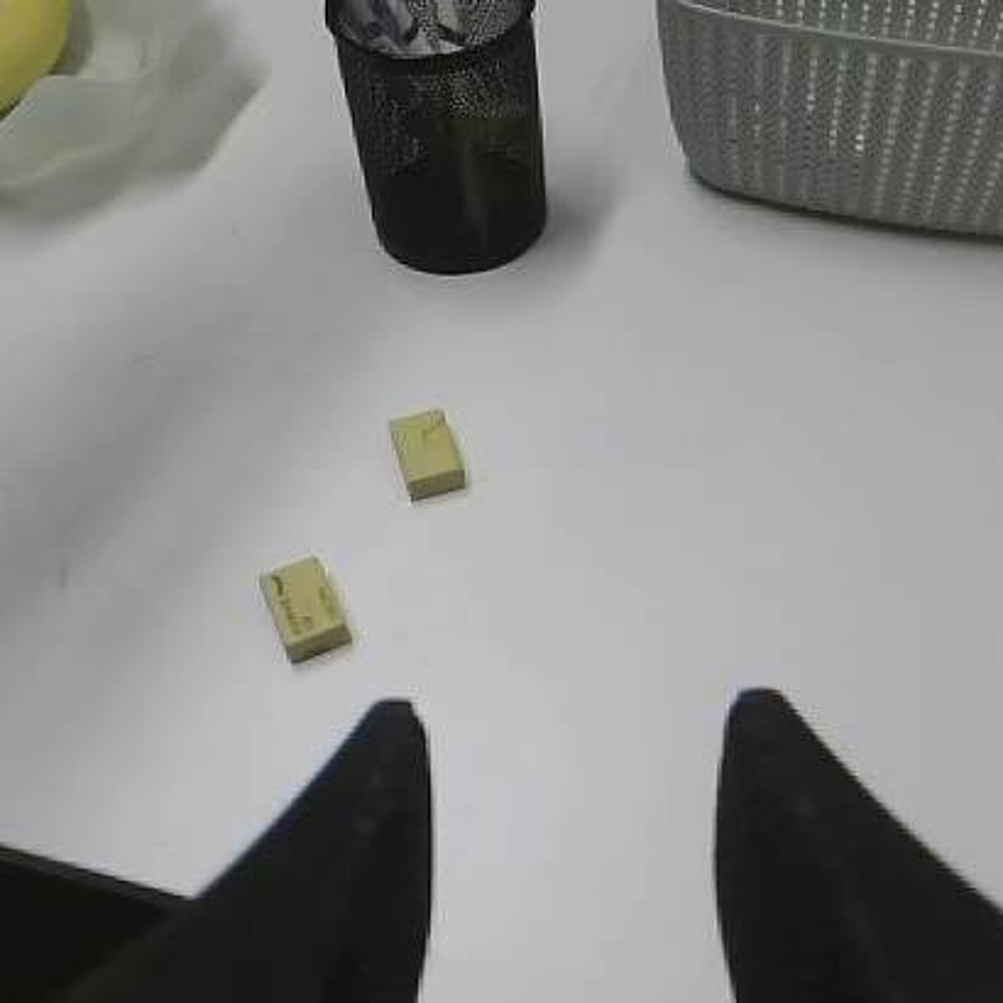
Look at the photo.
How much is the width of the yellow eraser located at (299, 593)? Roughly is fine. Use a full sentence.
The span of the yellow eraser located at (299, 593) from edge to edge is 20 mm.
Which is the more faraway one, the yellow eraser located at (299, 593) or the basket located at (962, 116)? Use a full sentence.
Of the yellow eraser located at (299, 593) and the basket located at (962, 116), the one sitting further away is the basket.
